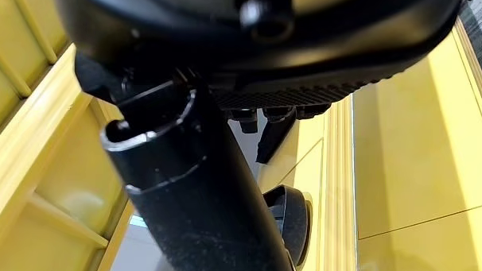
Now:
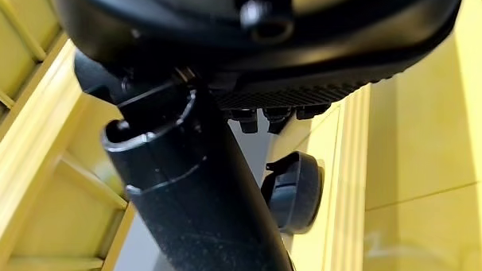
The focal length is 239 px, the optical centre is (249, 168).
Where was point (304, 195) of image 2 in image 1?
[291, 232]
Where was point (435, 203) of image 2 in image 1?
[427, 230]
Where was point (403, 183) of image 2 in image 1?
[394, 210]
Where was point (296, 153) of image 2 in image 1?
[282, 187]
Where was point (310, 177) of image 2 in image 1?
[297, 212]
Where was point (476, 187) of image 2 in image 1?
[467, 214]
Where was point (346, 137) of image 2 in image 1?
[331, 169]
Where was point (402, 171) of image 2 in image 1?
[392, 197]
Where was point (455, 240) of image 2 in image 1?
[451, 270]
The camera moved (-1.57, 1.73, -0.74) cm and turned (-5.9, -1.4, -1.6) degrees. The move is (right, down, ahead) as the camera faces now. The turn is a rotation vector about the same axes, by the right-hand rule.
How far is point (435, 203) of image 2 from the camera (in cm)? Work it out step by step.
Same point in image 1: (427, 230)
Lens distortion: small
With the camera's turn undone = (427, 230) rotated by (5.9, 1.4, 1.6) degrees = (431, 210)
Shift in y = 210 − 203 = 7 px, too small to triangulate
Depth by eye ≈ 58.4 cm
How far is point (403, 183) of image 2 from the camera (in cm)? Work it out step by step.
Same point in image 1: (394, 210)
Lens distortion: small
With the camera's turn undone = (394, 210) rotated by (5.9, 1.4, 1.6) degrees = (399, 190)
Shift in y = 190 − 183 = 7 px, too small to triangulate
Depth by eye ≈ 68.2 cm
